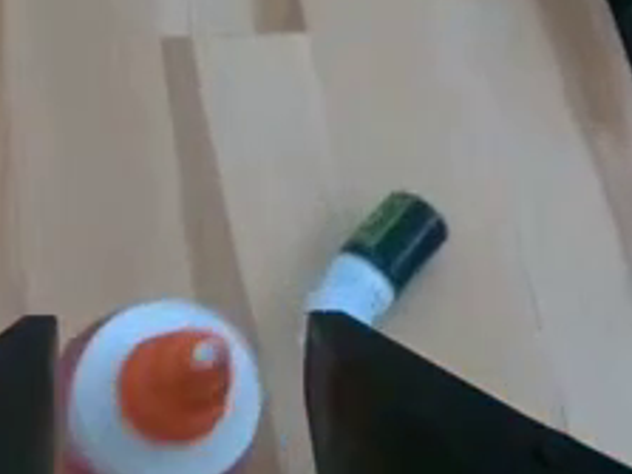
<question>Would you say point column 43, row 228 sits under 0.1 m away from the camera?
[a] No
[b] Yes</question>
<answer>[a] No</answer>
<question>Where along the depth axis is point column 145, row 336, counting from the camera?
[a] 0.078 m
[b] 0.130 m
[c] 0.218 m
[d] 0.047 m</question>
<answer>[b] 0.130 m</answer>
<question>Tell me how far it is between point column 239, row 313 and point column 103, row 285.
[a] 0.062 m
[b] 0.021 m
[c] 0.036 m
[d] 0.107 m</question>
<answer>[c] 0.036 m</answer>
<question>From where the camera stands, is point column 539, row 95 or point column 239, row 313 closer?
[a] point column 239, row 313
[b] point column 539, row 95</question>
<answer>[a] point column 239, row 313</answer>
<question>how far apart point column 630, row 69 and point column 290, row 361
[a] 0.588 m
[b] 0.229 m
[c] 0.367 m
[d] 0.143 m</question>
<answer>[d] 0.143 m</answer>
